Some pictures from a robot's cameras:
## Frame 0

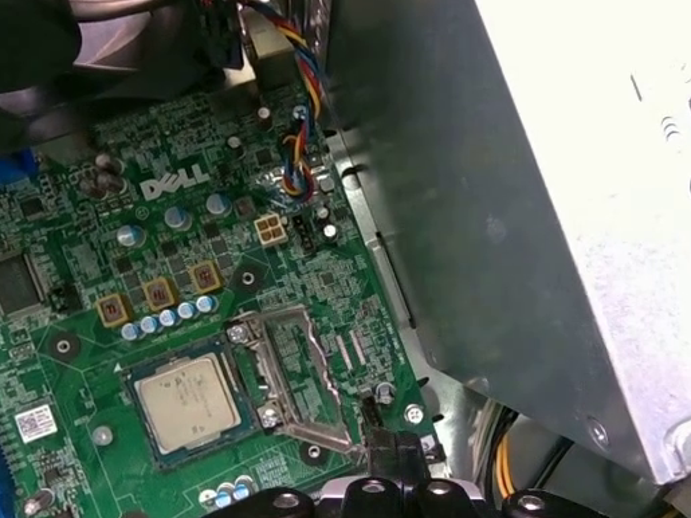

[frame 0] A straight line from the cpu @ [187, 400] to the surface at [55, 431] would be 53 mm long.
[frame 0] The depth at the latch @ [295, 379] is 216 mm.
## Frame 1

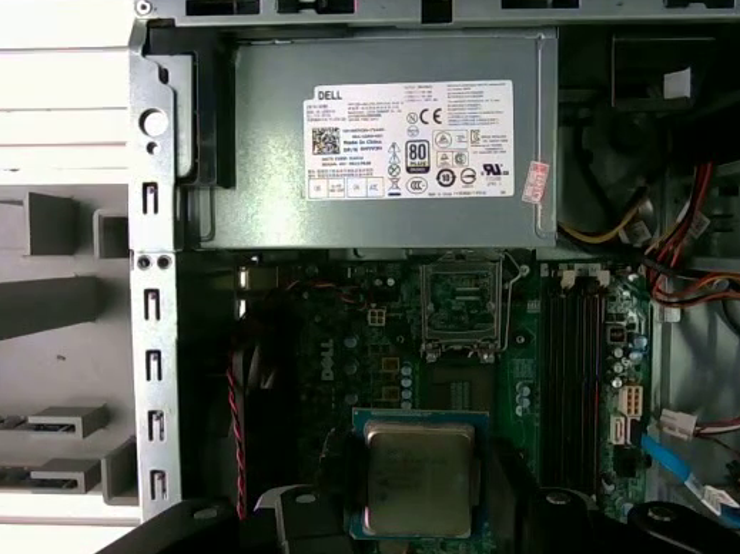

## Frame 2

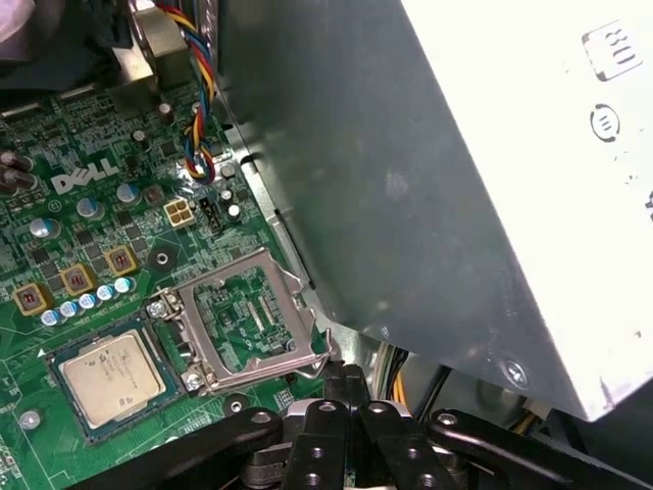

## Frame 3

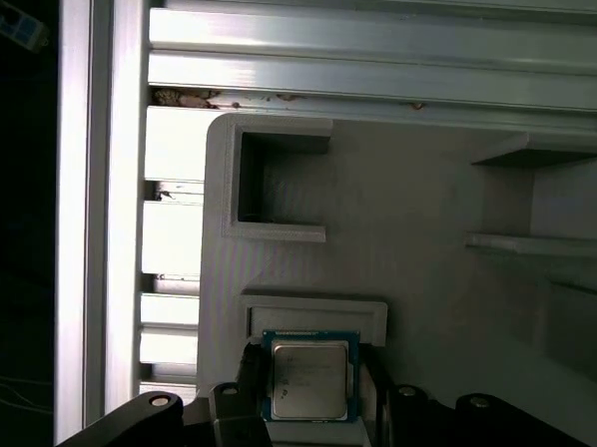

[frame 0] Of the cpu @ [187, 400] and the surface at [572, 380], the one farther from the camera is the cpu @ [187, 400].
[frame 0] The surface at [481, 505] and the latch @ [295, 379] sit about 119 mm from each other.
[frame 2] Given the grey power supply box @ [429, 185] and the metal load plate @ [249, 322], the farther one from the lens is the metal load plate.
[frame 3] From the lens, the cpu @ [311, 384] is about 150 mm away.
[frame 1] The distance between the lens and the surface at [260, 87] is 213 mm.
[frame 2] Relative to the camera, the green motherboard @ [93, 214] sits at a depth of 167 mm.
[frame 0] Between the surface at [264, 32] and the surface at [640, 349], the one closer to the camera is the surface at [640, 349].
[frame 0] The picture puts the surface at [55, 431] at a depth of 207 mm.
